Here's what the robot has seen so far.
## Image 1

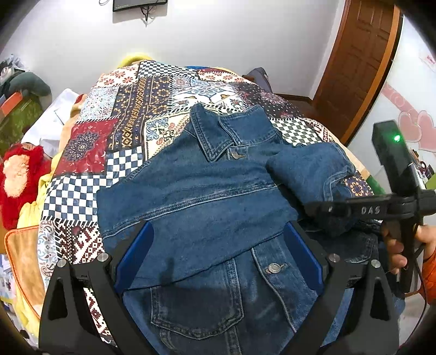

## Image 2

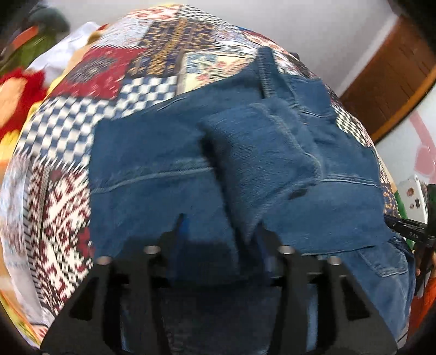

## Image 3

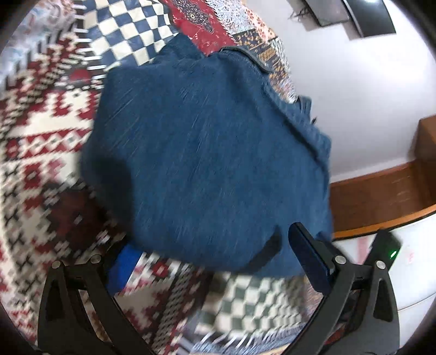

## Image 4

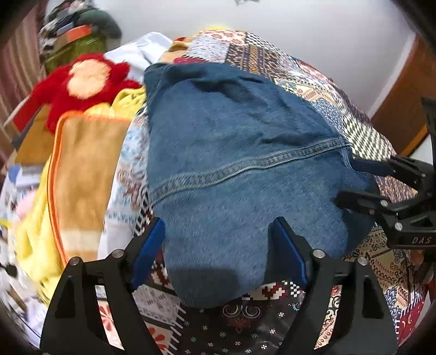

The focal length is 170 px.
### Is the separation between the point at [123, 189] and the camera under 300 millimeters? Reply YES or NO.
YES

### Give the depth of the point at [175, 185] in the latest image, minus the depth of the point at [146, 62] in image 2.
-82 millimeters

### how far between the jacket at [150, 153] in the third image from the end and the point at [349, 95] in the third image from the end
2359 millimeters

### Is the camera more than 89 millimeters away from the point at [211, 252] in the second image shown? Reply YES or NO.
YES

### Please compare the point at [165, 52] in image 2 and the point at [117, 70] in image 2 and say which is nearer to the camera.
the point at [117, 70] in image 2

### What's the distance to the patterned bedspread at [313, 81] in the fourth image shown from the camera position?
351 millimeters

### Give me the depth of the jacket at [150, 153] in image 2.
153 millimeters

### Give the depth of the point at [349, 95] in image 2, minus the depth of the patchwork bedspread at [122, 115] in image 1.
1041 millimeters

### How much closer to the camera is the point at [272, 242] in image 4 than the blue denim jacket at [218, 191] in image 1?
150 millimeters

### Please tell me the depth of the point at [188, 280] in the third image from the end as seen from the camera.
108 millimeters

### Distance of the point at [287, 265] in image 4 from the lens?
80 millimeters

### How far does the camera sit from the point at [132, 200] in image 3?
65 millimeters

